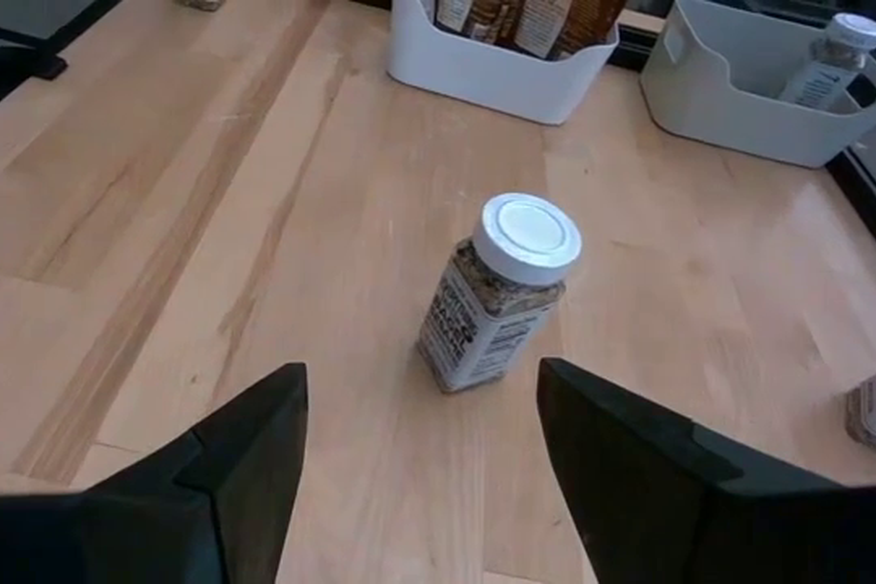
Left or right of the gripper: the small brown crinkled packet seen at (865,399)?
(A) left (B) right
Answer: (B) right
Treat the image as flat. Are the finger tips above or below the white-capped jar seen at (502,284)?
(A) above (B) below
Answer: (B) below
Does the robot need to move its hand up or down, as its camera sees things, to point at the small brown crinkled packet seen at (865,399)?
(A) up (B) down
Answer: (B) down
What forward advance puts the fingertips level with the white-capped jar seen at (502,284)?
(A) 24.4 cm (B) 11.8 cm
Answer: (B) 11.8 cm
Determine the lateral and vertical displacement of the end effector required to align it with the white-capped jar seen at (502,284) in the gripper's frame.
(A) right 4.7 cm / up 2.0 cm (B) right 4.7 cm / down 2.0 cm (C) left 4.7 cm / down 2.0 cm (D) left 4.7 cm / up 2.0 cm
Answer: (B) right 4.7 cm / down 2.0 cm
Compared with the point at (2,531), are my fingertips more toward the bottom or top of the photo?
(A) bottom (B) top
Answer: (B) top
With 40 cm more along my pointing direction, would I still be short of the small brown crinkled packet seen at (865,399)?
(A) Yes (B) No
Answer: (B) No
